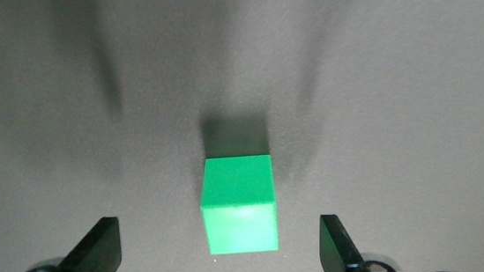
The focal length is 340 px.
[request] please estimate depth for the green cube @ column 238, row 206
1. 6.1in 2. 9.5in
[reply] 1
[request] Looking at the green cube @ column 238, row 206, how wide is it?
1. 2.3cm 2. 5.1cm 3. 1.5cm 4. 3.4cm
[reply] 4
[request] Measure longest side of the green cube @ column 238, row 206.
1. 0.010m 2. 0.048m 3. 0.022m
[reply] 2
